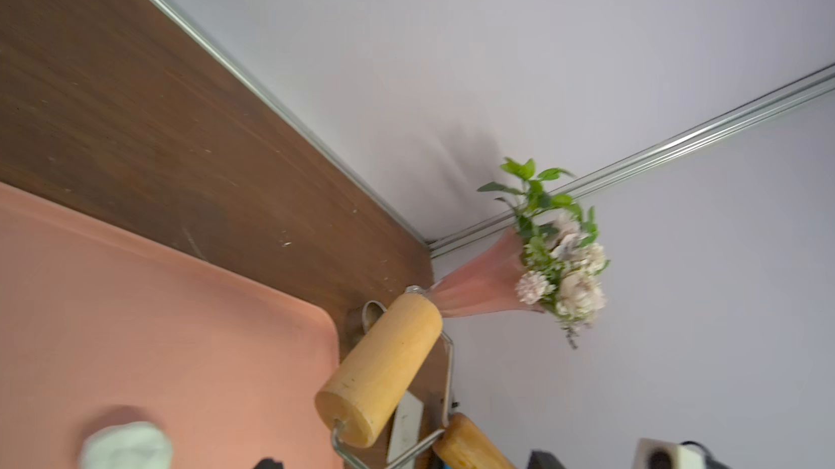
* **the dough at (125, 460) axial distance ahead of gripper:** 7 cm.
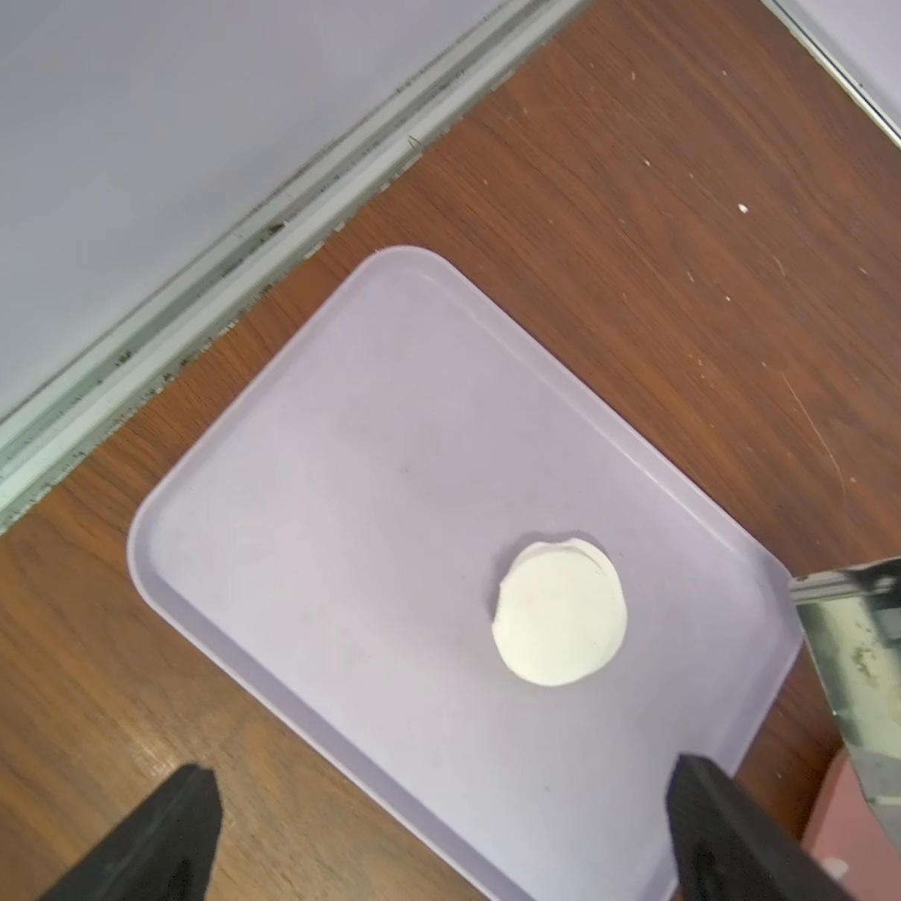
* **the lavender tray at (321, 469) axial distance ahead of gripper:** 18 cm.
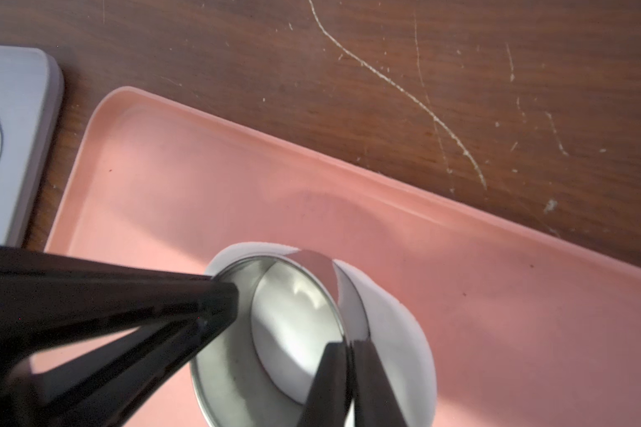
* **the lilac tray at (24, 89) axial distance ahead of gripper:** 19 cm.
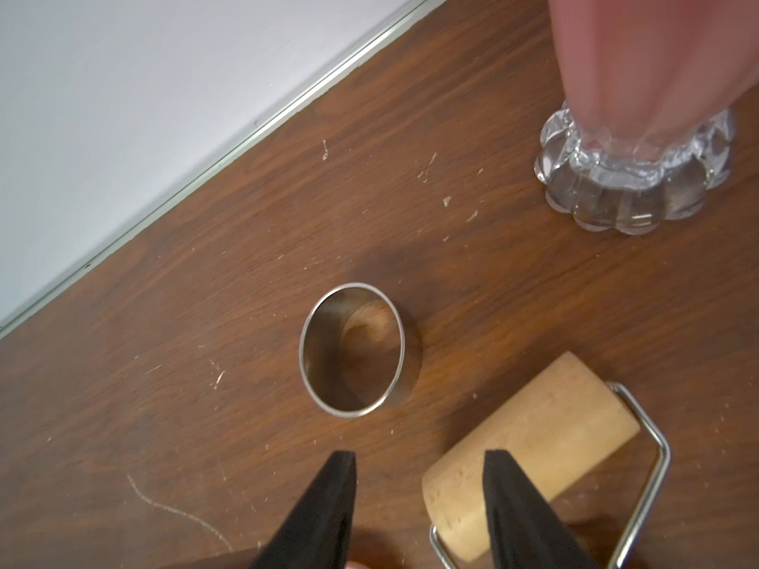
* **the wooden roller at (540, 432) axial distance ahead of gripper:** 4 cm.
